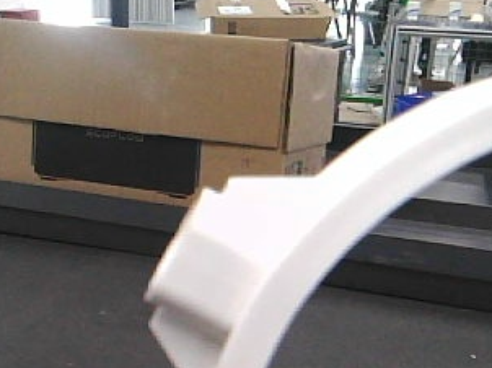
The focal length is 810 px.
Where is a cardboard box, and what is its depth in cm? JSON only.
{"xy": [137, 114], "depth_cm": 102.0}
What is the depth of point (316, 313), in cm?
90.5
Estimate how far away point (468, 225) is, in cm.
114.4
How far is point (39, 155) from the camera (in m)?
1.085
